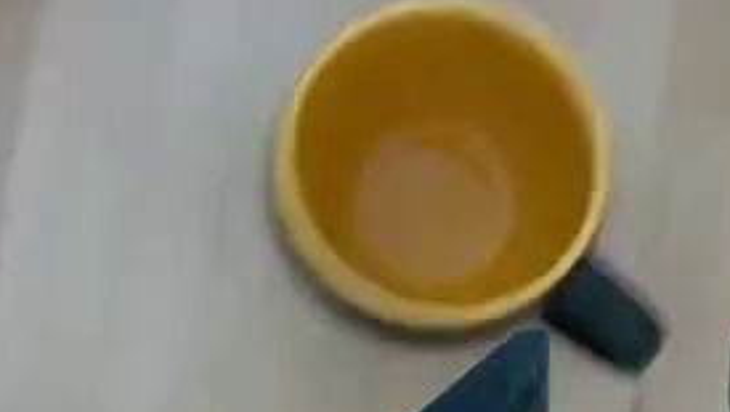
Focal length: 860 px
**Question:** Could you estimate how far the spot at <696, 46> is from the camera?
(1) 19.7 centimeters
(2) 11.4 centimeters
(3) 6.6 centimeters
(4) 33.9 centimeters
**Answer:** (4) 33.9 centimeters

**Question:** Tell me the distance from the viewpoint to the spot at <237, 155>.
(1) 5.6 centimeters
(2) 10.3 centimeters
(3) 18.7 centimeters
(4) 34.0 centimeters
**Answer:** (4) 34.0 centimeters

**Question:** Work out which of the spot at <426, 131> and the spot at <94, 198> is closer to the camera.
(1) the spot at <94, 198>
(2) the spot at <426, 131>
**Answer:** (2) the spot at <426, 131>

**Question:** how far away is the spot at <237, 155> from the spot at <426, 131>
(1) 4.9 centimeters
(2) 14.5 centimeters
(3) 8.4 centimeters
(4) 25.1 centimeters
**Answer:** (3) 8.4 centimeters

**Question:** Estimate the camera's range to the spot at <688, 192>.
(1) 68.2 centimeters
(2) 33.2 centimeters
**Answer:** (2) 33.2 centimeters

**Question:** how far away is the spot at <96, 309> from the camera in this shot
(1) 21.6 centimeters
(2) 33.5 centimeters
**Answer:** (2) 33.5 centimeters

